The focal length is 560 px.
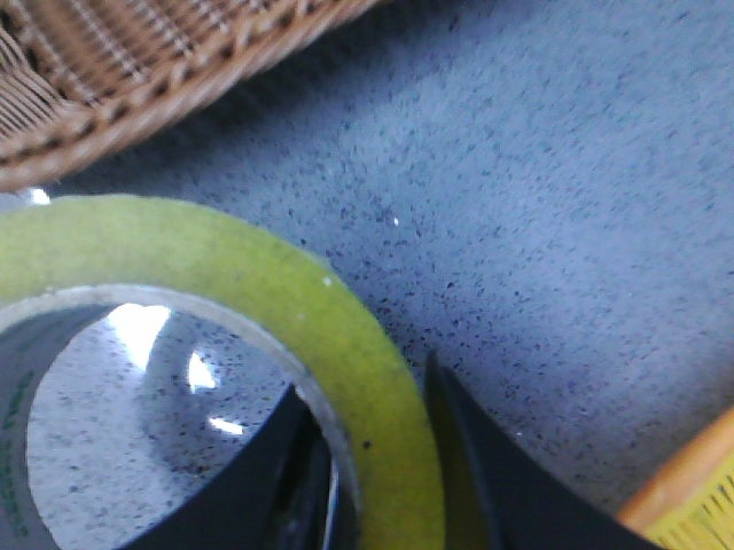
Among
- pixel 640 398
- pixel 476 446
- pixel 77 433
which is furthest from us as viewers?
pixel 640 398

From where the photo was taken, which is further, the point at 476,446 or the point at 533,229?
the point at 533,229

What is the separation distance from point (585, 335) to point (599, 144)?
8.7 centimetres

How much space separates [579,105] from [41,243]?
23.9 cm

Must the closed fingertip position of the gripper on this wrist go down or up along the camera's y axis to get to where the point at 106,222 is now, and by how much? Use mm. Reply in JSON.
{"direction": "up", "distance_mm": 38}

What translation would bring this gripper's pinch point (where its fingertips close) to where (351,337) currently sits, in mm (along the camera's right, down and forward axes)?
(-5, -19, -20)

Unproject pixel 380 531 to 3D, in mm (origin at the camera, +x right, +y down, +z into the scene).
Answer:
(3, 45, 96)

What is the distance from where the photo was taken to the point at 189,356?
227 mm

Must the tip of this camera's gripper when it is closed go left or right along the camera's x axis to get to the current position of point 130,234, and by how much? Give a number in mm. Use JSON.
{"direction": "left", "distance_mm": 41}

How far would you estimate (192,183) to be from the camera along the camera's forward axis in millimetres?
235

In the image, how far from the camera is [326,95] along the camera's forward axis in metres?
0.25

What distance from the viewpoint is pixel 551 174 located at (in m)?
0.26

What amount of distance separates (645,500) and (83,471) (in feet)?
0.65

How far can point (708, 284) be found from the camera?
0.26 m

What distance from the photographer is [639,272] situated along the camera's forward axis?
256 millimetres

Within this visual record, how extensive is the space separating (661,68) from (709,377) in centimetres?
14.5

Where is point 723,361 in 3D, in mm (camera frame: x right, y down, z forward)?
(161, 45, 255)

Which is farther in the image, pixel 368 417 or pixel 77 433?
pixel 77 433

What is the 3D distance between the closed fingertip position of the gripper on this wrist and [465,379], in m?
0.13

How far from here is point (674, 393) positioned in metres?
0.25

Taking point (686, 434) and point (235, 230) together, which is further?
point (686, 434)

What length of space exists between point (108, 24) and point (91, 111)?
7.7 centimetres

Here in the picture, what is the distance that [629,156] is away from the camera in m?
0.26

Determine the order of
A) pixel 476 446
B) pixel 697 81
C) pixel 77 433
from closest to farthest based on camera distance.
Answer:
pixel 476 446 → pixel 77 433 → pixel 697 81

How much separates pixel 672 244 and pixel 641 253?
16mm

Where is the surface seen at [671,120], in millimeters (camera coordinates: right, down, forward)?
(145, -66, 267)

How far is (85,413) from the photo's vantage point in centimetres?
22.0
